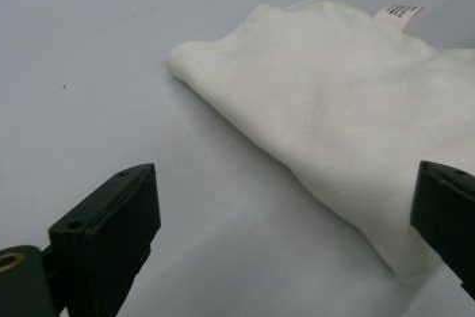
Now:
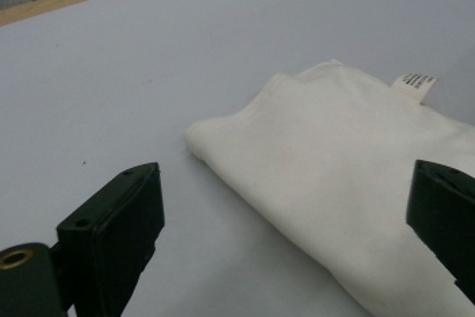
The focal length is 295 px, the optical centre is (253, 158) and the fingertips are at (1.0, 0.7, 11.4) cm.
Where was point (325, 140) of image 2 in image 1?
[305, 61]
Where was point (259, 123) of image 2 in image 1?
[241, 46]
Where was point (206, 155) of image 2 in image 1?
[188, 76]
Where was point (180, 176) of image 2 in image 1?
[162, 98]
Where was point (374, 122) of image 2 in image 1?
[355, 47]
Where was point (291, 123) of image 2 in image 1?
[273, 46]
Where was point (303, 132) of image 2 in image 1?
[284, 53]
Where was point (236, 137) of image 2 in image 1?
[218, 57]
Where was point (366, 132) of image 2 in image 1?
[346, 54]
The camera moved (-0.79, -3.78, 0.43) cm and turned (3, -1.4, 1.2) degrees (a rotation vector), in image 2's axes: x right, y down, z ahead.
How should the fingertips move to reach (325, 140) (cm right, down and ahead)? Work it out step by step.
Same point in image 1: (305, 61)
Lens distortion: small
Without the rotation = (305, 61) rotated by (-3, 1.4, -1.2) degrees = (310, 76)
Shift in y = 76 - 140 = -64 px
Pixels from centre = 76 - 158 = -82 px
Depth = (focal length × move down - pixels from centre × move ahead) / shift = (295 × (-3.78) - (-82) × 0.43) / (-64) = (-1115.1 - (-35.26)) / (-64) = -1079.84 / (-64) = 16.9 cm
Right of the camera = (x - centre x) × depth / focal length = (325 - 253) × 16.9 / 295 = 4.1 cm
Down from the camera = (y - centre y) × depth / focal length = (140 - 158) × 16.9 / 295 = -1.0 cm
Offset = (right, down, depth) - fingertips = (4.1, -1.0, 16.9) - (1.0, 0.7, 11.4) = (3.1, -1.7, 5.5) cm
Between the fingers? no
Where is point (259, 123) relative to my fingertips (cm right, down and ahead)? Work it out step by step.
Same point in image 1: (241, 46)
Lens distortion: small
Without the rotation = (241, 46) rotated by (-3, 1.4, -1.2) degrees = (246, 64)
Shift in y = 64 - 123 = -59 px
Pixels from centre = 64 - 158 = -94 px
Depth = (focal length × move down - pixels from centre × move ahead) / shift = (295 × (-3.78) - (-94) × 0.43) / (-59) = (-1115.1 - (-40.42)) / (-59) = -1074.68 / (-59) = 18.2 cm
Right of the camera = (x - centre x) × depth / focal length = (259 - 253) × 18.2 / 295 = 0.4 cm
Down from the camera = (y - centre y) × depth / focal length = (123 - 158) × 18.2 / 295 = -2.2 cm
Offset = (right, down, depth) - fingertips = (0.4, -2.2, 18.2) - (1.0, 0.7, 11.4) = (-0.6, -2.9, 6.8) cm
Between the fingers? no
